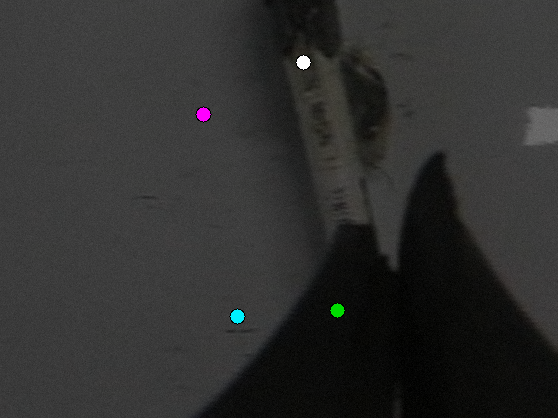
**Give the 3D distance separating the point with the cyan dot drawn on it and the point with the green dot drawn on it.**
Just about 23 centimetres.

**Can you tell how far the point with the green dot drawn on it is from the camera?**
Somewhere near 10 centimetres.

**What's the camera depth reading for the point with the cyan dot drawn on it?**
That's 33 centimetres.

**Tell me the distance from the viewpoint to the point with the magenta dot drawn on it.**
34 centimetres, roughly.

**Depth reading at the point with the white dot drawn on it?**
The depth is 30 centimetres.

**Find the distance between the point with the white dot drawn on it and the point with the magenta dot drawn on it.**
It comes to 5 centimetres.

